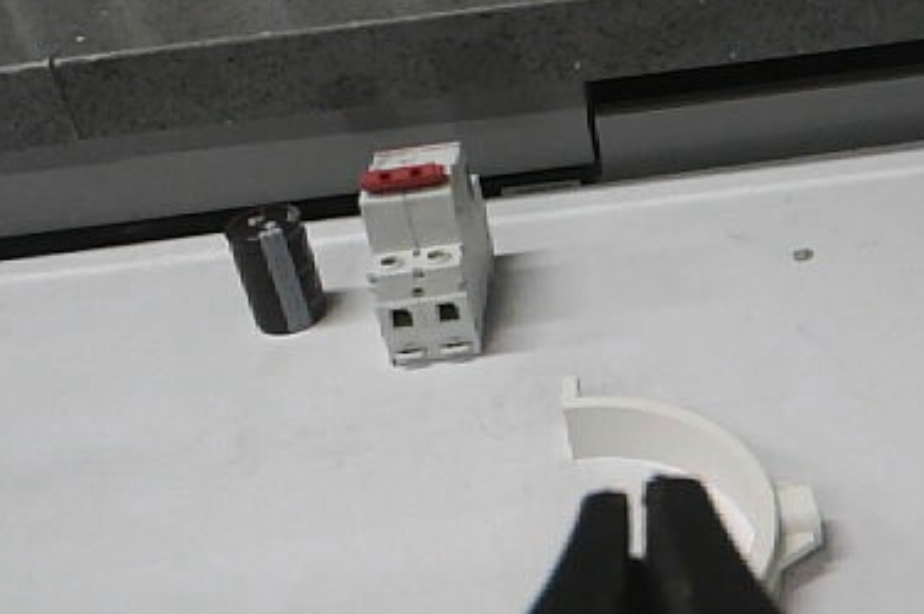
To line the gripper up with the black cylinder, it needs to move 14.8 centimetres left.
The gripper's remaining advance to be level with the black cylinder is 34.4 centimetres.
